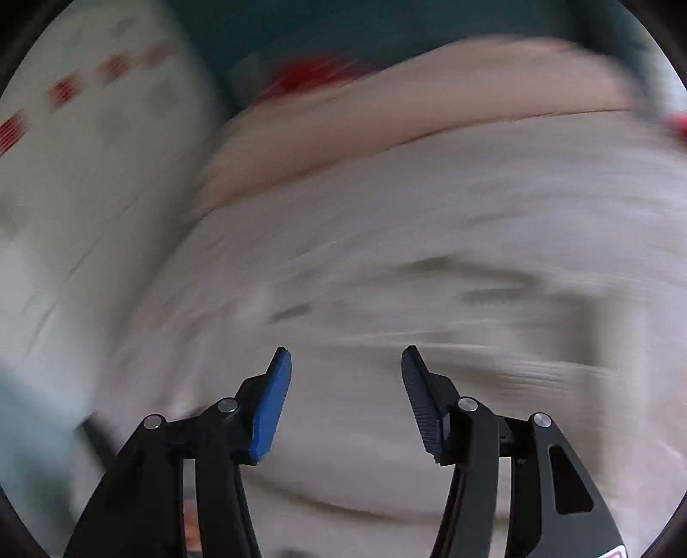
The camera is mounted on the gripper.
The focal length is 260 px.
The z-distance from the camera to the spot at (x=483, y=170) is 16 inches.
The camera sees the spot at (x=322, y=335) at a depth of 11 inches.
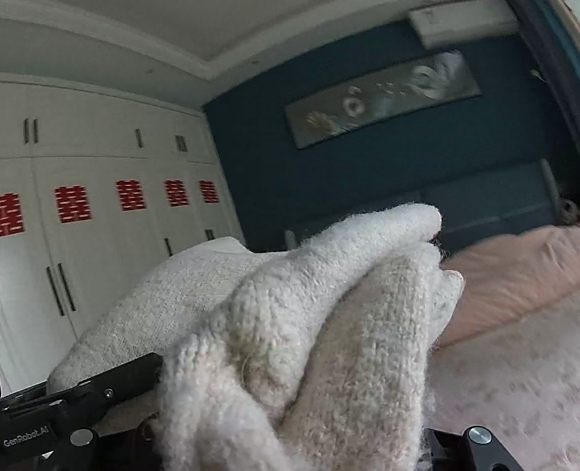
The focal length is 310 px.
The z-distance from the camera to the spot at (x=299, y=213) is 88 inches.
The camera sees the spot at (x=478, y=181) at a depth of 69 inches.
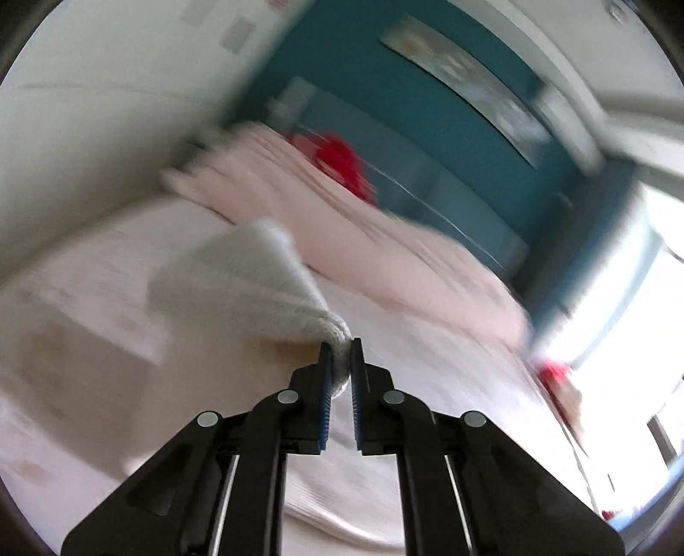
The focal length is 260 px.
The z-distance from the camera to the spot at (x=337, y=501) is 9 inches.
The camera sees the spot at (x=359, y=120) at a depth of 53 inches.
